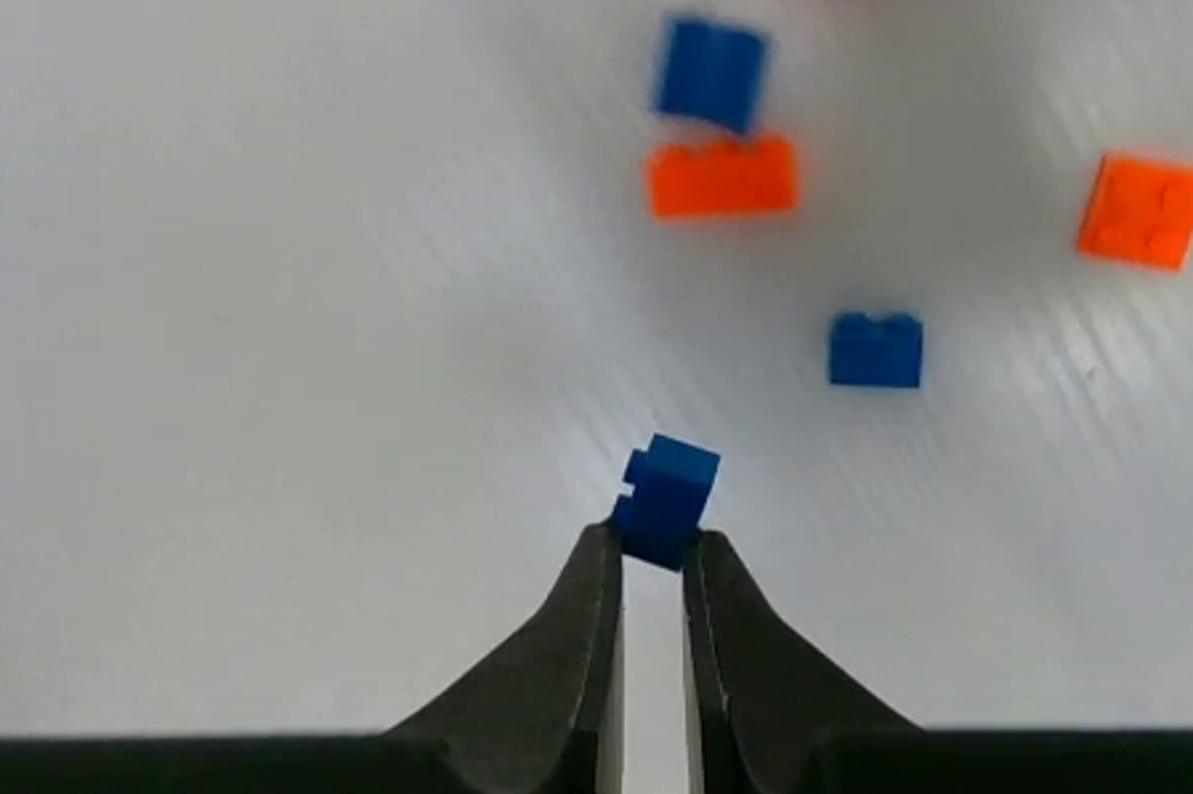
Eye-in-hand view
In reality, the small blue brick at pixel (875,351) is 0.6 inches wide.
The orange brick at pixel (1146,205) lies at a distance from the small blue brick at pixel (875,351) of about 1.9 inches.
